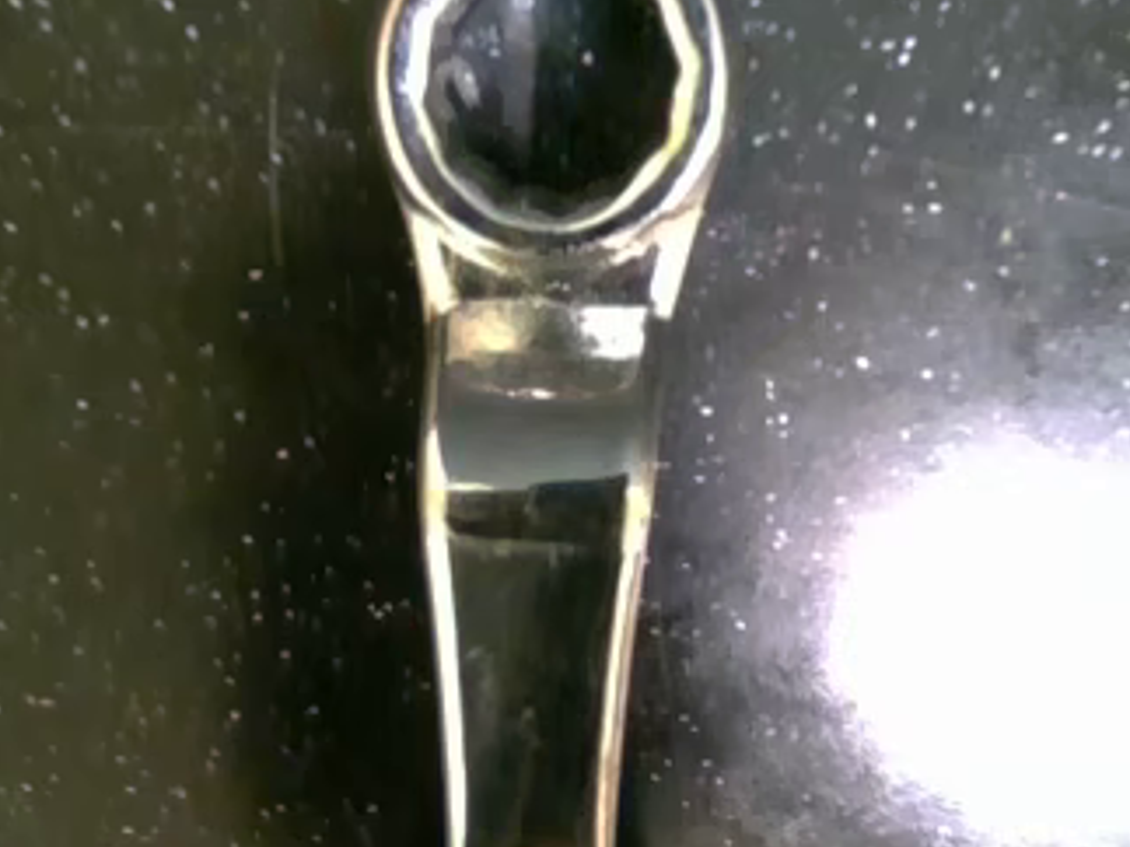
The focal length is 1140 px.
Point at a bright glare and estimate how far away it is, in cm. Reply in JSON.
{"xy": [1068, 663], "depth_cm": 9.1}
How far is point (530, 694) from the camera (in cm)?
8.1
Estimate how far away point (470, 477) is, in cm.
7.6
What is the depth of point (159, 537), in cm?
8.9
